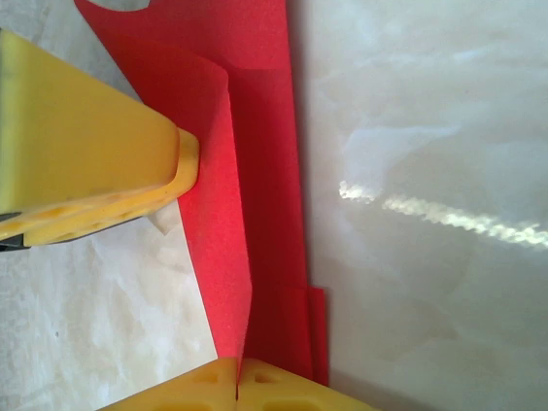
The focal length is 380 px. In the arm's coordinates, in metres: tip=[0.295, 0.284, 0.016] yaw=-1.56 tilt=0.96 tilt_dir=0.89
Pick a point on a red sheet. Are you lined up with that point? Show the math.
Red sheet: pixel (205, 58)
Going straight down, the gripper lands at: (258, 372)
Gap right in the picture ≈ -0.007 m
Gap up in the picture ≈ 0.082 m
Picture right, in the arm's axes = (cos(yaw), sin(yaw)) = (cos(-1.56), sin(-1.56)) = (0.011, -1.000)
Picture up, in the arm's axes = (-sin(yaw), cos(yaw)) = (1.000, 0.011)
Move = gap right * picture right + gap up * picture up = -0.007 * (0.011, -1.000) + 0.082 * (1.000, 0.011) = (0.082, 0.008) m
Goal = tip + move = (0.295, 0.284) + (0.082, 0.008) = (0.377, 0.292) m
Length of the move = sqrt(0.082^2 + 0.008^2) = 0.082 m
Lined up (within 0.02 m)? 0.082 >= 0.02, so no
